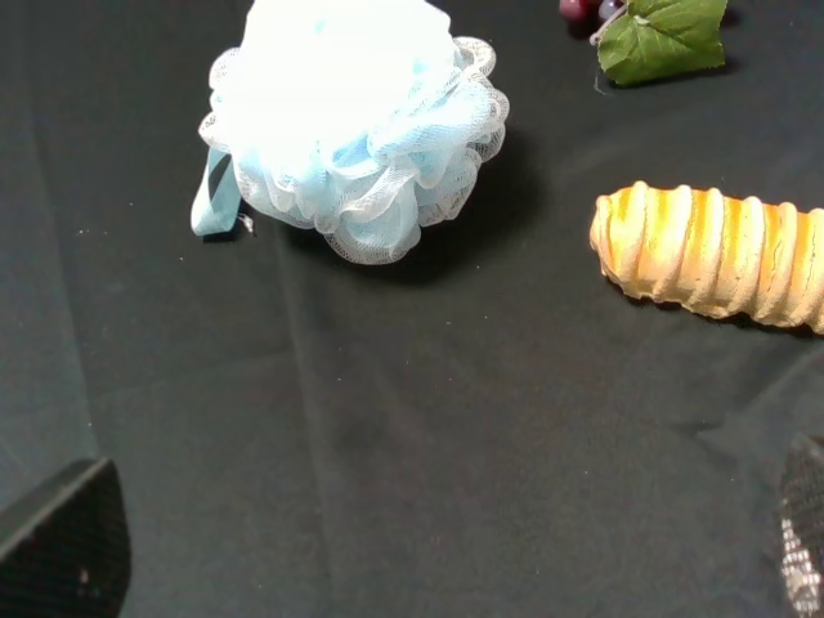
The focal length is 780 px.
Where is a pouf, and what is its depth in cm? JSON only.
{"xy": [354, 122], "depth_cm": 36.0}
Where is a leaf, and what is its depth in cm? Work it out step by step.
Position in the image: (663, 36)
Edge pixels: (598, 43), (721, 43)
Size in the image = 721 − 598 = 123 px
Physical size ≈ 7.3 cm
Distance = focal length × physical size ÷ size in the image = 780 × 7.3 ÷ 123 = 46.3 cm
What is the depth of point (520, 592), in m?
0.342
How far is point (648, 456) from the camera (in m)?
0.370
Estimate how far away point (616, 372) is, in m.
0.392
